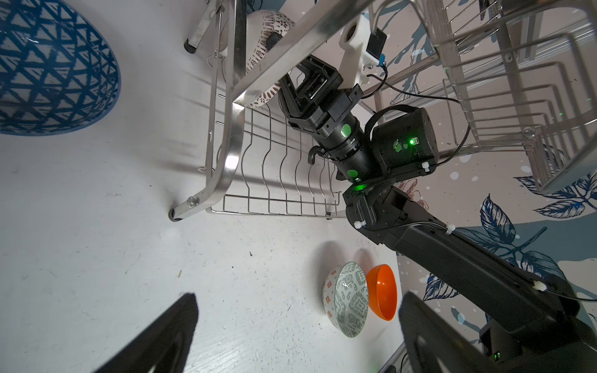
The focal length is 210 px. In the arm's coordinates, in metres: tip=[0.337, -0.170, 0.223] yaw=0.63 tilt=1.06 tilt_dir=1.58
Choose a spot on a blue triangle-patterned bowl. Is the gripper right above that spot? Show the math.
Blue triangle-patterned bowl: pixel (54, 64)
Where the gripper would land: (159, 276)
Error right in the image: about -0.120 m
Error up in the image: about 0.178 m
Image right, in the arm's axes = (cos(yaw), sin(yaw)) = (cos(0.63), sin(0.63)) = (0.808, 0.589)
Image up, in the arm's axes = (-sin(yaw), cos(yaw)) = (-0.589, 0.808)
Move = error right * image right + error up * image up = -0.120 * (0.808, 0.589) + 0.178 * (-0.589, 0.808) = (-0.202, 0.073) m
Goal = tip + move = (0.337, -0.170) + (-0.202, 0.073) = (0.135, -0.097) m
Length of the move = sqrt((-0.202)^2 + 0.073^2) = 0.215 m
Lined up (within 0.02 m)? 0.215 >= 0.02, so no
